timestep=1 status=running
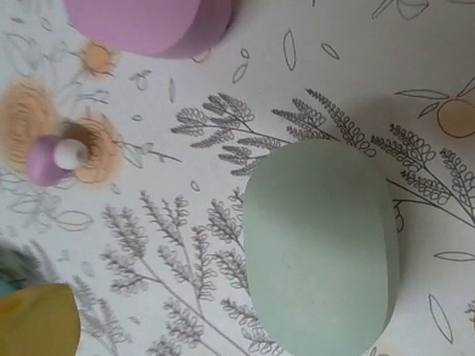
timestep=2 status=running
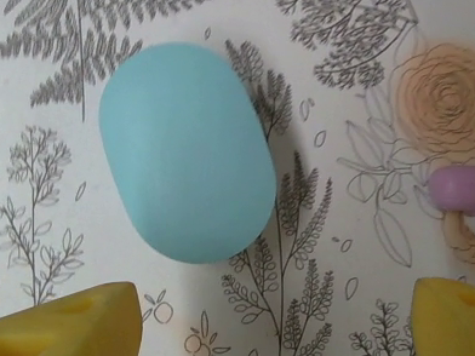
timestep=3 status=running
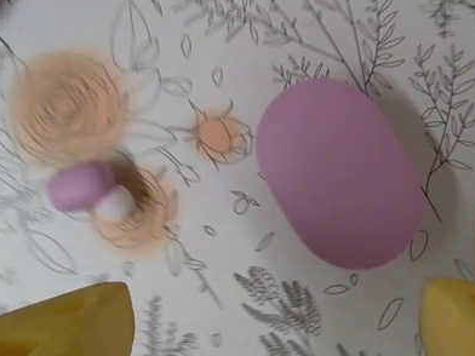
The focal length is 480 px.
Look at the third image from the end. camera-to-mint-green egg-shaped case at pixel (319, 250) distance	0.12 m
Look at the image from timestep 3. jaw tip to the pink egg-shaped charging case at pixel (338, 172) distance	0.05 m
